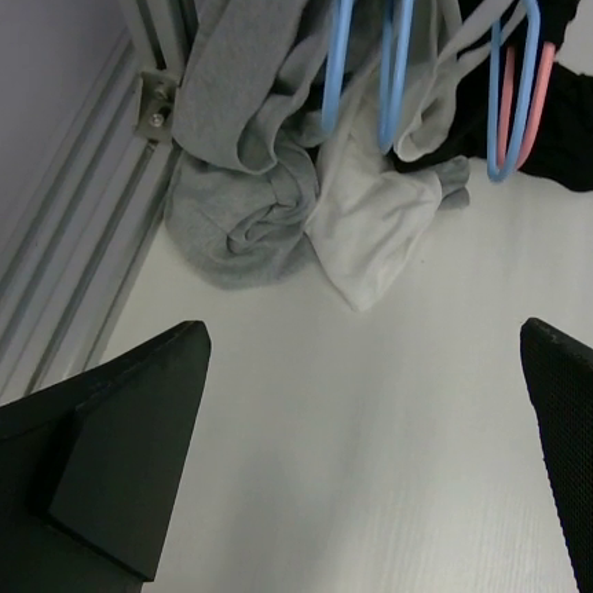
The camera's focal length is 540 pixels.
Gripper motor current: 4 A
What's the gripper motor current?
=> 4 A
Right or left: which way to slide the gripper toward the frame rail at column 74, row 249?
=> left
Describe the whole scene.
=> Crumpled grey, white and black clothes lie at the far side of a pale surface, with blue and pink plastic hangers in front of them. A metal frame with a bolted bracket runs along the left. Two dark gripper fingers reach in from the lower left and the right edge.
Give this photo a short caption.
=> Clothes and hangers beyond a gripper
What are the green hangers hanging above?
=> They're blue and pink, not green, and they're above some clothes.
